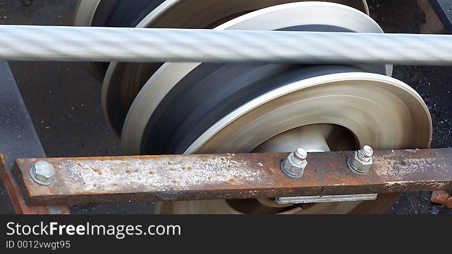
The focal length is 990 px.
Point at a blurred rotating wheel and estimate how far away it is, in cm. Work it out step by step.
Location: (276, 109)
Endpoints: (126, 120), (419, 98)
Apparent size = √((419 − 126)² + (120 − 98)²) = 294 px
True size ≈ 30.0 cm
Depth = focal length × true size / apparent size = 990 × 30.0 / 294 = 101.0 cm
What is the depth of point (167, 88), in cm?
100.5
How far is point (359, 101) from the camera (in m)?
1.019
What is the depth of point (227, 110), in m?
0.988
